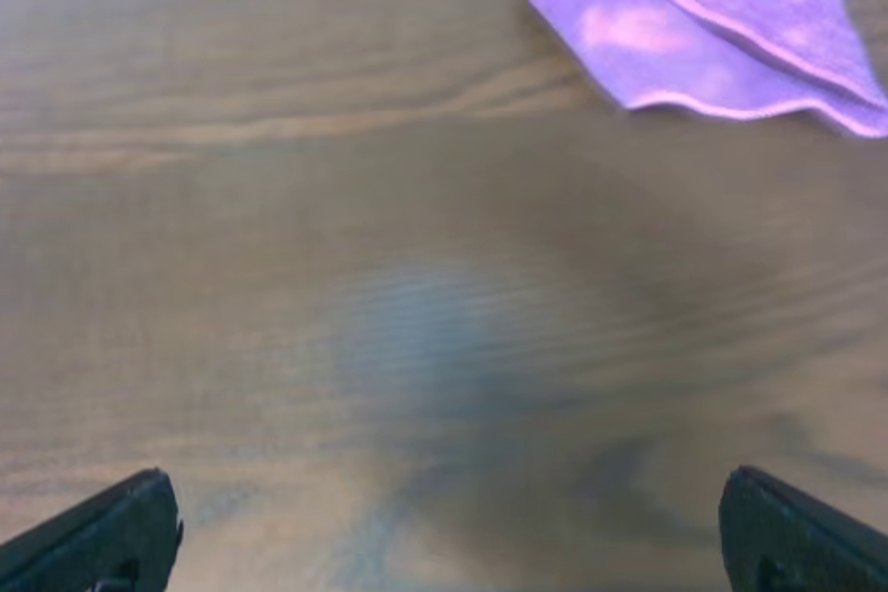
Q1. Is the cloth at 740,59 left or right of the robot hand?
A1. right

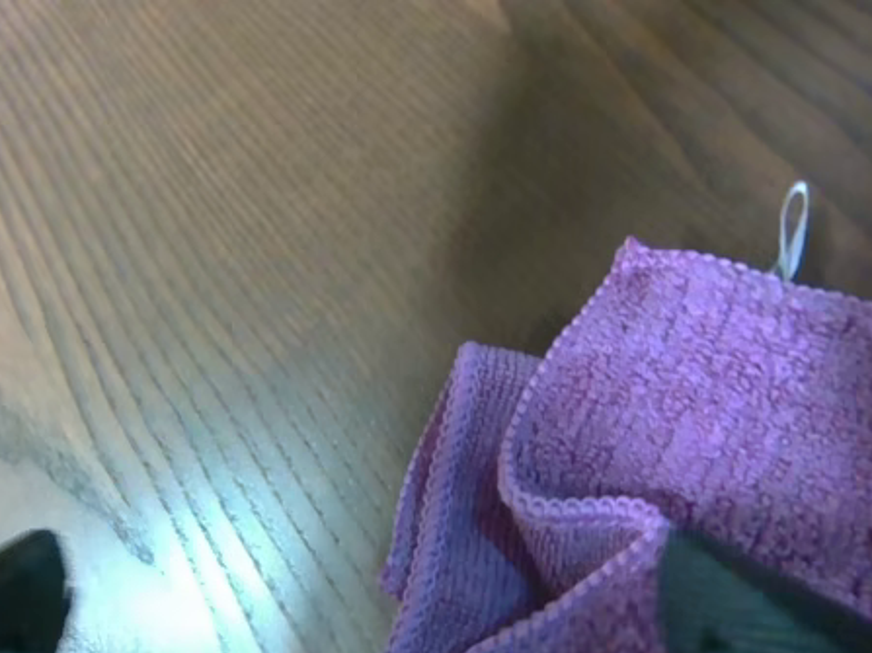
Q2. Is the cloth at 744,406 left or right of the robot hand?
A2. right

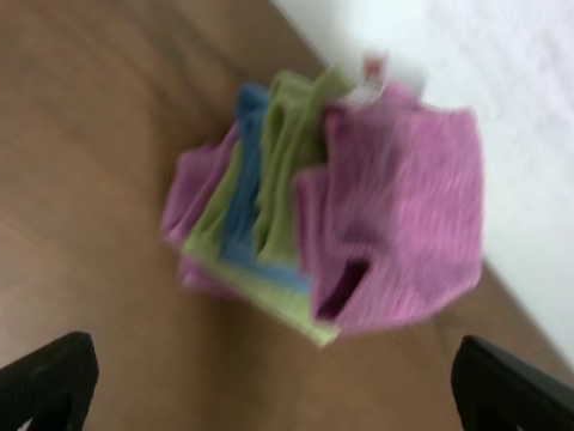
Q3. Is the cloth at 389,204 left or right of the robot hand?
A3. right

